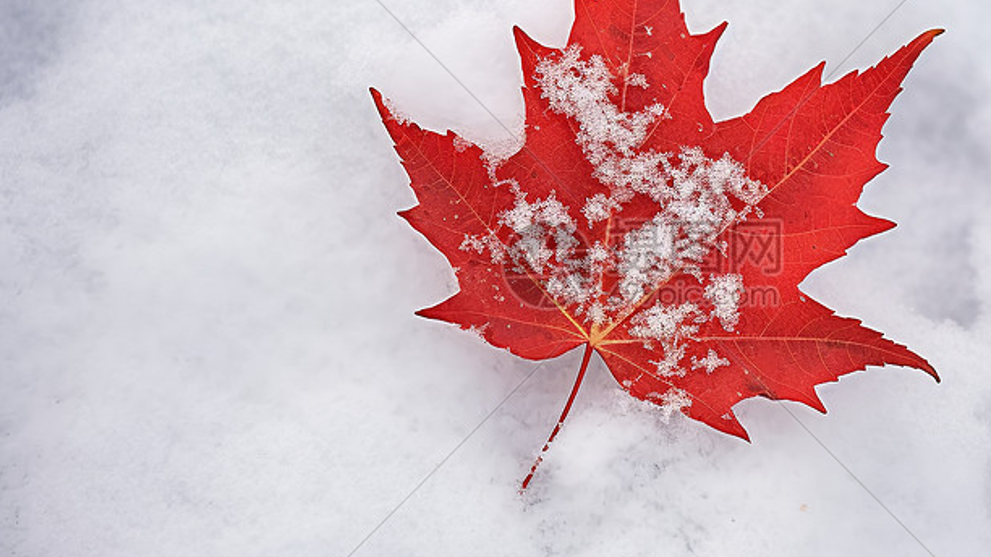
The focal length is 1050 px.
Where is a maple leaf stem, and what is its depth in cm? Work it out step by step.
Position in the image: (561, 416)
Edge pixels: (522, 493), (591, 347)
Span in the image = √((591 - 522)² + (493 - 347)²) = 161 px
True span ≈ 2.7 cm
Depth = focal length · true span / span in the image = 1050 · 2.7 / 161 = 17.6 cm
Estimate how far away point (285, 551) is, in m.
0.178
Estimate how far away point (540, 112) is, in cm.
16.7
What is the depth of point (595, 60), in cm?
16.6
